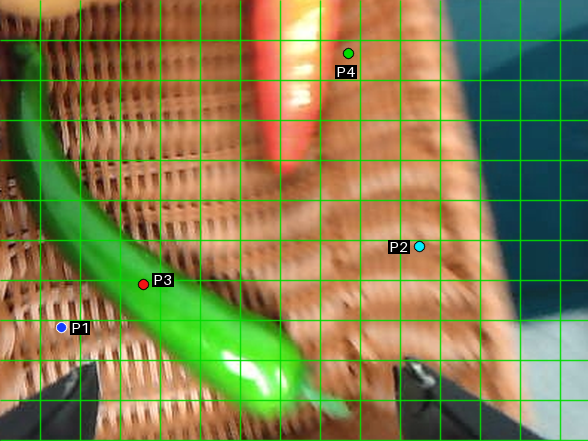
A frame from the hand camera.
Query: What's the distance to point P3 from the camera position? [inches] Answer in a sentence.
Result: In camera coordinates, point P3 has a depth of 8.8 inches.
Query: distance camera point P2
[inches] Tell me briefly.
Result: Measured from the camera, point P2 is 9.9 inches away.
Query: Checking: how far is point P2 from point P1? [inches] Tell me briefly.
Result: Point P2 and point P1 are 5.3 inches apart.
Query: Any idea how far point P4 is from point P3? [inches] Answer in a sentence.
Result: distance from point P4 to point P3 is roughly 4.8 inches
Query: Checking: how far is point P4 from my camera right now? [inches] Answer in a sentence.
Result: The distance between the camera and point P4 comes out to 10.7 inches.
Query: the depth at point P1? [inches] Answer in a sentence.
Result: In camera coordinates, point P1 has a depth of 9.5 inches.
